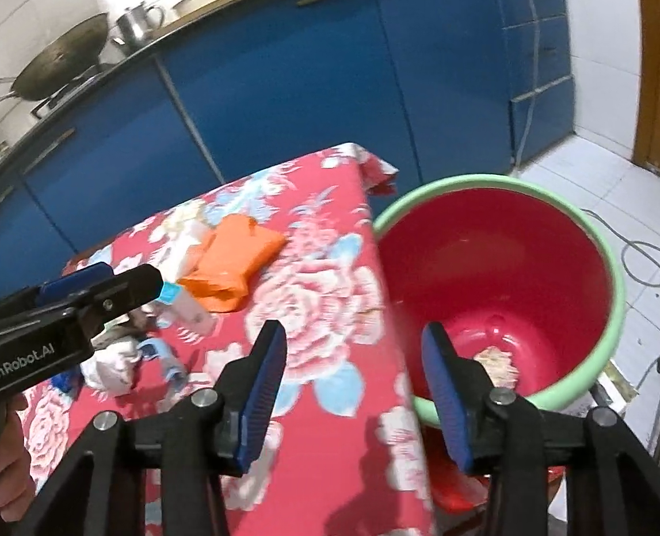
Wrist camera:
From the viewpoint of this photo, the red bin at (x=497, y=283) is 424 mm away.
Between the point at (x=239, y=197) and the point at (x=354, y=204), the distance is 174 mm.
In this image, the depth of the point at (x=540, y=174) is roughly 1038 mm.
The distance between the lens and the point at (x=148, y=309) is 345 mm.
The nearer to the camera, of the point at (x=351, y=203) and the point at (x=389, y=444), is the point at (x=389, y=444).
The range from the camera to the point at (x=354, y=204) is 343 mm.
